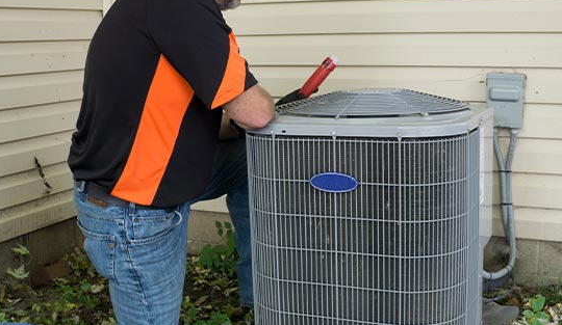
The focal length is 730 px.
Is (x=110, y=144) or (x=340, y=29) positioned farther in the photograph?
(x=340, y=29)

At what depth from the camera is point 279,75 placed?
3.88 metres

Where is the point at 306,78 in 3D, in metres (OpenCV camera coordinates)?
(0.13, -0.44, 3.83)

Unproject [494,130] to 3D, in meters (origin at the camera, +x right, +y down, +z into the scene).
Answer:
(1.03, -0.16, 3.52)

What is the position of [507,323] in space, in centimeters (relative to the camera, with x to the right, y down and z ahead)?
(99, 71, 319)

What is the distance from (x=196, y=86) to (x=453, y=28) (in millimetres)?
1623

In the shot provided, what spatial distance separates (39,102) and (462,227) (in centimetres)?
239

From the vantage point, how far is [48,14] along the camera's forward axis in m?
3.88

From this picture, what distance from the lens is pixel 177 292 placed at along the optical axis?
2721 millimetres

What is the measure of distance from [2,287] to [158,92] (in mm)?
1787

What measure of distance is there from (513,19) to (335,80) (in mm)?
911

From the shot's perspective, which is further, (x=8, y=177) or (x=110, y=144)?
(x=8, y=177)

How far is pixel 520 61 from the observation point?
3451 millimetres

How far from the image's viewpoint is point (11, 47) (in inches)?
143

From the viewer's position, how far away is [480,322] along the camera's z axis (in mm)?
3009

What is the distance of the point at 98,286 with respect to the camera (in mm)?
3814

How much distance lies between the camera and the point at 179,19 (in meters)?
2.36

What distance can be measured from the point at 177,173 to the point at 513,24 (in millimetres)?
1823

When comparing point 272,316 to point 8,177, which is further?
point 8,177

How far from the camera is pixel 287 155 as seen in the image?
2.56 m

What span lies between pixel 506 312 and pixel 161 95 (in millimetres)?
1863
